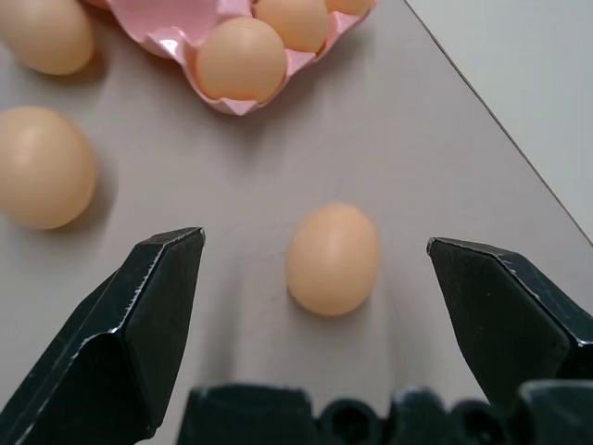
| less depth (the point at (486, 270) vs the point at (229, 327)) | the point at (486, 270) |
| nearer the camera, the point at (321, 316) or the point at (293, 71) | the point at (321, 316) |
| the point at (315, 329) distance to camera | 148mm |
